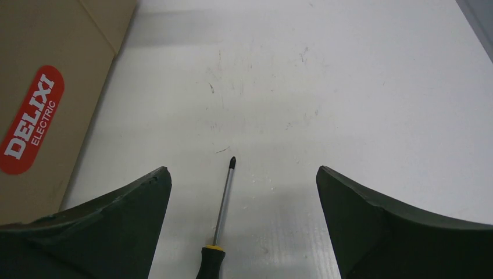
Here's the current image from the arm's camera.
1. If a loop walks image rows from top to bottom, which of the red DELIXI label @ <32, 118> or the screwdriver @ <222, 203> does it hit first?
the red DELIXI label
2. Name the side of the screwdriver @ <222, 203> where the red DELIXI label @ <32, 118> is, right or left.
left
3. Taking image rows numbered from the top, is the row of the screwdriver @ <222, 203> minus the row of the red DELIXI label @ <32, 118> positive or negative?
positive
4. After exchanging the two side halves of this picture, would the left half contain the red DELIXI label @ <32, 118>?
no
